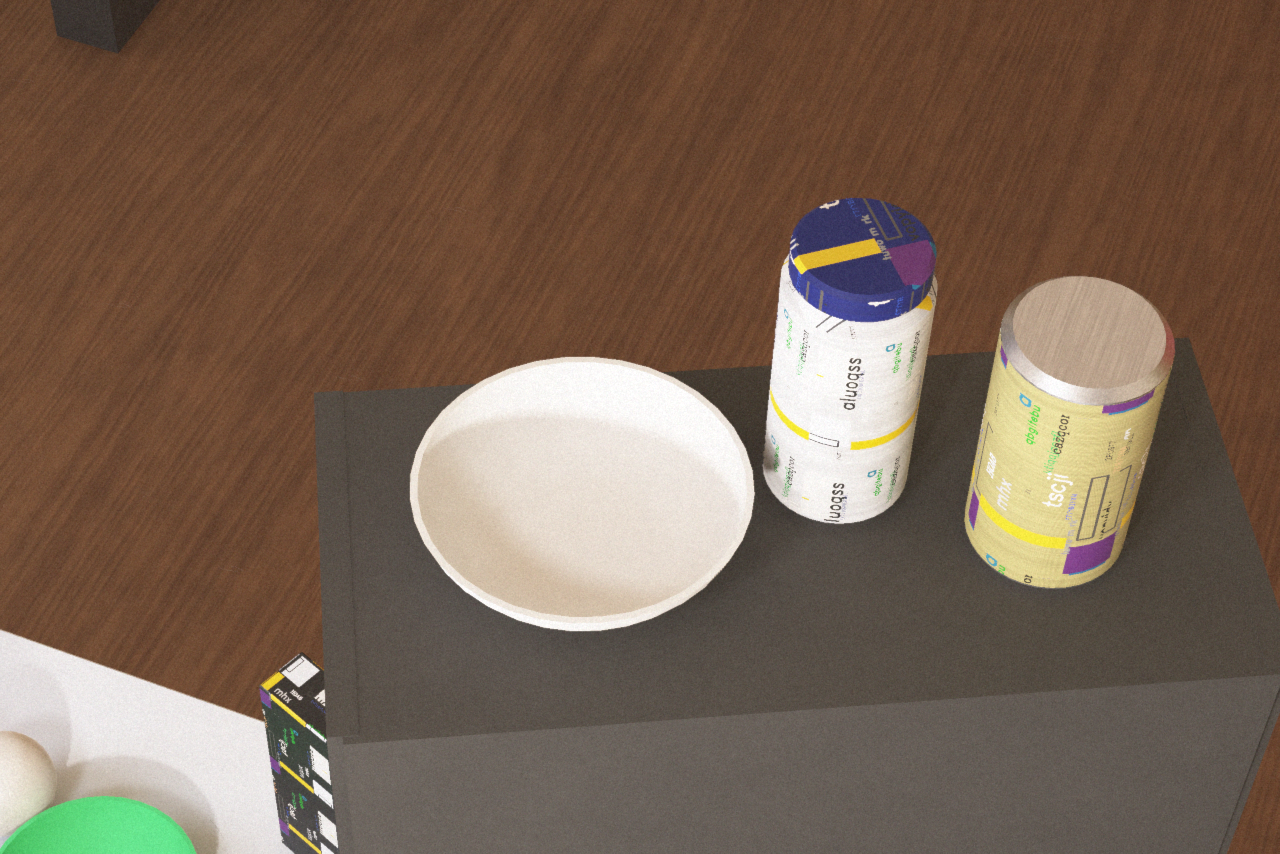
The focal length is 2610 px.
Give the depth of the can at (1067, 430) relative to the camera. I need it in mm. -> 981
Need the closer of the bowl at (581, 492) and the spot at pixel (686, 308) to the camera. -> bowl at (581, 492)
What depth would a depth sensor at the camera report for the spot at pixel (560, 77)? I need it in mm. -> 3142
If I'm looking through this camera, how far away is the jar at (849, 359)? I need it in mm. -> 996
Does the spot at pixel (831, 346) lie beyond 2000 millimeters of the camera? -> no
